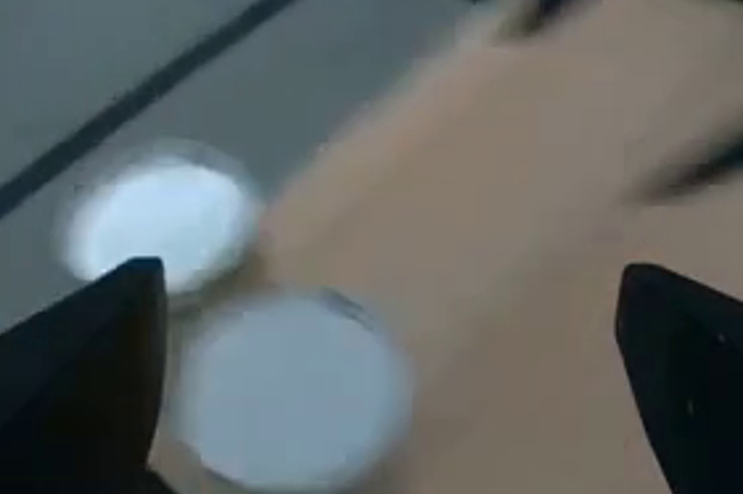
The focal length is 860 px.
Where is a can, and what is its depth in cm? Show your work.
Location: (289, 413)
Opposite edges: (174, 419), (397, 451)
Apparent span = sqrt((397 - 174)^2 + (451 - 419)^2) = 225 px
Physical span: about 6.6 cm
Depth = focal length * physical span / apparent span = 860 * 6.6 / 225 = 25.2 cm
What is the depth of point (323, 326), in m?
0.263
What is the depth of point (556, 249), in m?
0.391
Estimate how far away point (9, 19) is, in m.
2.149
